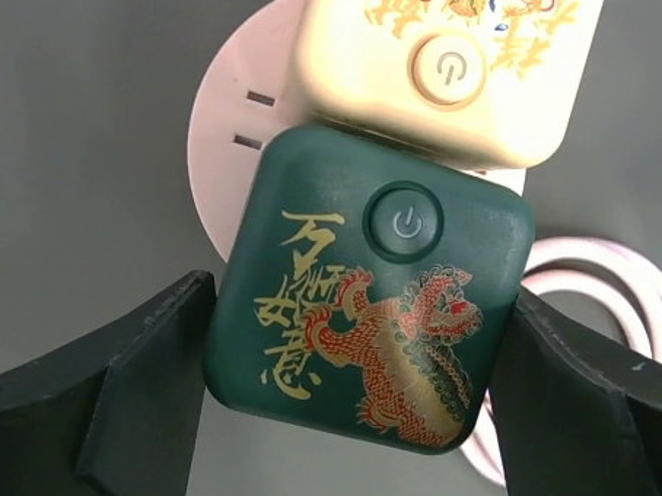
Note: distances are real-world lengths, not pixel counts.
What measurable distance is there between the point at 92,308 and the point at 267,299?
0.102 metres

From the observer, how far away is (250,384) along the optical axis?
0.339 ft

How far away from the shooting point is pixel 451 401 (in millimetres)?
112

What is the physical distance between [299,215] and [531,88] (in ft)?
0.170

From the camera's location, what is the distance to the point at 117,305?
0.606 ft

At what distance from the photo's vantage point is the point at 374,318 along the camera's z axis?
0.354 feet

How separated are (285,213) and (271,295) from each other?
15 mm

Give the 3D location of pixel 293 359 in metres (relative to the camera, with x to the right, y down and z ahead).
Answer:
(-0.007, 0.020, 0.105)

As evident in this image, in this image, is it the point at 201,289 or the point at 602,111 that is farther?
the point at 602,111

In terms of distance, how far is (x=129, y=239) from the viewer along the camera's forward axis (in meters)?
0.183

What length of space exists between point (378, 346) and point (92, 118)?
0.124 m

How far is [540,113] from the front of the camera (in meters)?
0.110

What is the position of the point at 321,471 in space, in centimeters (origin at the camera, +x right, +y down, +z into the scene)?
(-0.3, 7.8, 20.4)

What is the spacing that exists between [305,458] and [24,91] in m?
0.151

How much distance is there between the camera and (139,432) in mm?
70

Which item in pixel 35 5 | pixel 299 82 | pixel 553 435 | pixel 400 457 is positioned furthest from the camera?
pixel 400 457

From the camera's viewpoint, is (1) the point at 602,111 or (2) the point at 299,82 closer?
(2) the point at 299,82

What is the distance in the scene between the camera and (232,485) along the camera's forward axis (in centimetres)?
19.6

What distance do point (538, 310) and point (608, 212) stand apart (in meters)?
0.130

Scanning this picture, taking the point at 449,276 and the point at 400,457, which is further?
the point at 400,457

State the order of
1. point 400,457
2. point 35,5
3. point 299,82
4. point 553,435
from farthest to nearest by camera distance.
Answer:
point 400,457 → point 35,5 → point 299,82 → point 553,435

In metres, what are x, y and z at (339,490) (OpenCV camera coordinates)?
(0.003, 0.085, 0.205)

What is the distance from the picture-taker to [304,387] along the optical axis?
4.16 inches
